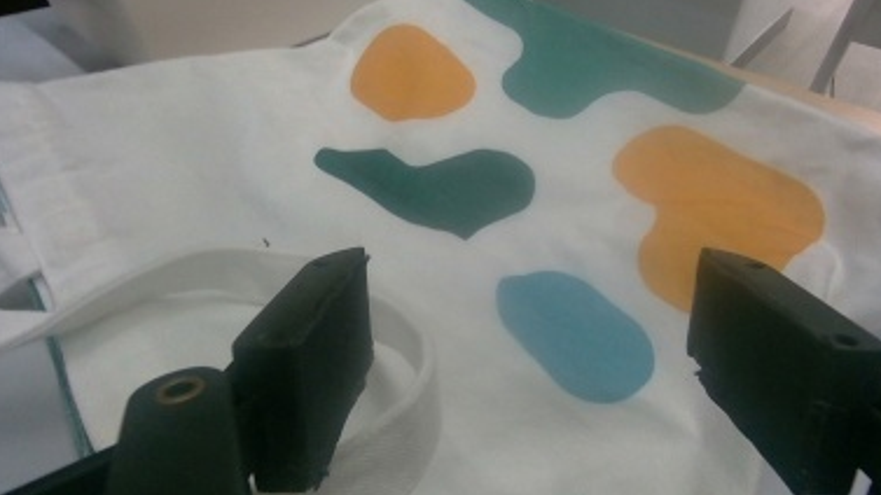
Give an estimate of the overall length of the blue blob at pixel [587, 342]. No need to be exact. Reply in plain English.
The real-world length of the blue blob at pixel [587, 342] comes to approximately 0.07 m.
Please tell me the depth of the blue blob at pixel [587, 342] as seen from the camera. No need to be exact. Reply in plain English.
The depth of the blue blob at pixel [587, 342] is 0.20 m.
